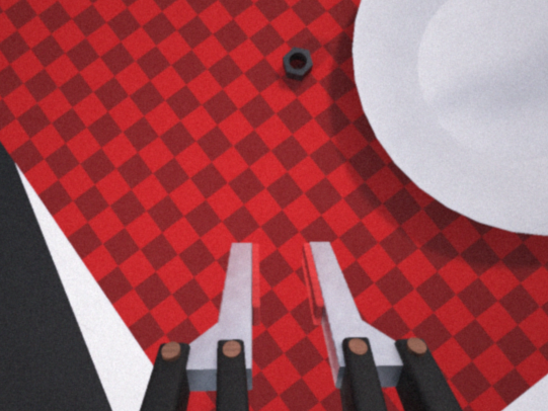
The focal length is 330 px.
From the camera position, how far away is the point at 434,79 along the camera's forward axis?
198 mm

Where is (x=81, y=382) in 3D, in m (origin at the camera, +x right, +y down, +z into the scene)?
(-0.536, 0.490, 0.923)

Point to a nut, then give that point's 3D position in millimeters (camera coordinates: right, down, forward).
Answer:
(297, 56), at (14, -91, 199)

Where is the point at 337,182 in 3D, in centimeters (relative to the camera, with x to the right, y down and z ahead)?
(3.8, -1.4, 19.9)

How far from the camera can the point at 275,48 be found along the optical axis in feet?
0.67

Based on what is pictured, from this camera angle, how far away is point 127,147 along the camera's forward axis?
20.1cm

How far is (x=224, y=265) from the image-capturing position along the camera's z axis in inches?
7.73

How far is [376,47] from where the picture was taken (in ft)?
0.61

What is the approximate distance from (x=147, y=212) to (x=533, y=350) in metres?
0.23

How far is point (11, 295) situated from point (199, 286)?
1047 millimetres

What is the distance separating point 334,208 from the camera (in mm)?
198

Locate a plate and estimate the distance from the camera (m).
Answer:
(481, 80), 0.198 m

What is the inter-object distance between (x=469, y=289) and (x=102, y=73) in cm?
25.5

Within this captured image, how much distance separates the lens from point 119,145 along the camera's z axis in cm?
20.1

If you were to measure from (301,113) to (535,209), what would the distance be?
0.14 metres

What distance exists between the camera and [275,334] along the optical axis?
0.19 meters
